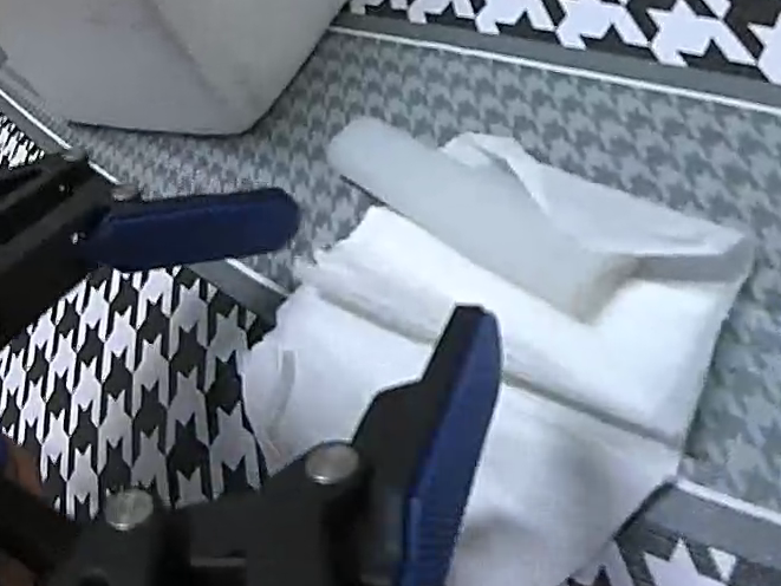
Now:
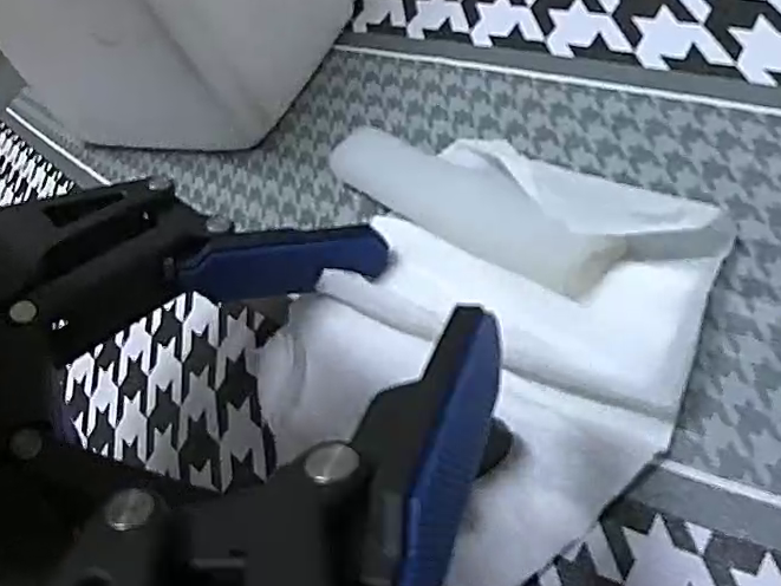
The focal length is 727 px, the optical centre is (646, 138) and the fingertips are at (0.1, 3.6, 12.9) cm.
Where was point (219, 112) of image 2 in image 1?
[209, 94]
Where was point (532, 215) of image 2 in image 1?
[540, 225]
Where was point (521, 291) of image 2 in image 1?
[527, 305]
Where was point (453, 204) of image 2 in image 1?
[456, 206]
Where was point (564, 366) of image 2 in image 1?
[571, 383]
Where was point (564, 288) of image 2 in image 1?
[573, 307]
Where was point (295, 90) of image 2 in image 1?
[290, 73]
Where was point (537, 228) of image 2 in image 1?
[546, 240]
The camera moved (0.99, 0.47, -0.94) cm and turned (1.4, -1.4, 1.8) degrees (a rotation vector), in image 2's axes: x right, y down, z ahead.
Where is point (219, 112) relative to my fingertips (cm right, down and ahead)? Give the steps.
Same point in image 1: (209, 94)
Lens distortion: too large to triangulate
Depth: about 23.7 cm
Right of the camera: about -15.9 cm
Down from the camera: about -1.0 cm
From the fingertips = (right, down, depth) - fingertips = (-15.9, -1.0, 23.7) - (0.1, 3.6, 12.9) = (-16.0, -4.6, 10.8) cm
Is that point where the fingertips would close? no
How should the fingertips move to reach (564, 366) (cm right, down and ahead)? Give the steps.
Same point in image 1: (571, 383)
Lens distortion: small
Without the rotation = (571, 383) rotated by (-1.4, 1.4, -1.8) degrees = (596, 404)
Shift in y = 404 - 366 = 38 px
Pixels from centre = 404 - 138 = 266 px
Depth = (focal length * move down - pixels from centre * move ahead) / shift = (727 * 0.47 - 266 * (-0.94)) / 38 = (341.69 - (-250.04)) / 38 = 591.73 / 38 = 15.6 cm
Right of the camera: about -1.8 cm
Down from the camera: about 5.1 cm
From the fingertips = (right, down, depth) - fingertips = (-1.8, 5.1, 15.6) - (0.1, 3.6, 12.9) = (-1.9, 1.5, 2.7) cm
Is that point where the fingertips would close? no
